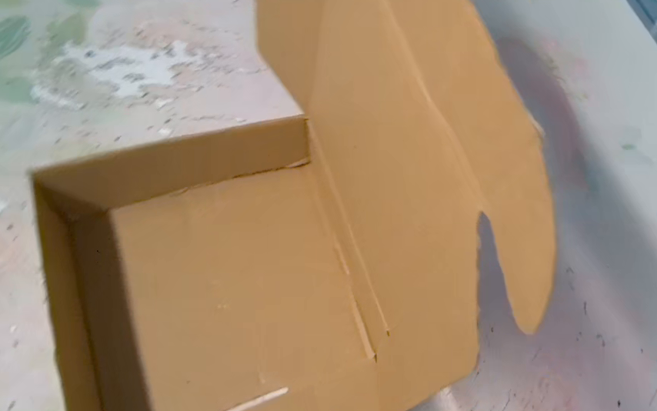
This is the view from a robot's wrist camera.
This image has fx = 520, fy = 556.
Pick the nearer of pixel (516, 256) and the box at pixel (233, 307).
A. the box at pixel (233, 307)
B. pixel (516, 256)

B

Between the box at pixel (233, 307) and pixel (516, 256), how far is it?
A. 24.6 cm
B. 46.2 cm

A

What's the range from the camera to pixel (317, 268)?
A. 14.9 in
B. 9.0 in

A

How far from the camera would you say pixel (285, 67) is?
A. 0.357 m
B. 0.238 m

A

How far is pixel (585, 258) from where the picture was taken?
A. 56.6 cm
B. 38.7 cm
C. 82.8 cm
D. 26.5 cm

B

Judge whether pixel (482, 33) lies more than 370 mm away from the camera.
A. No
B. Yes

A

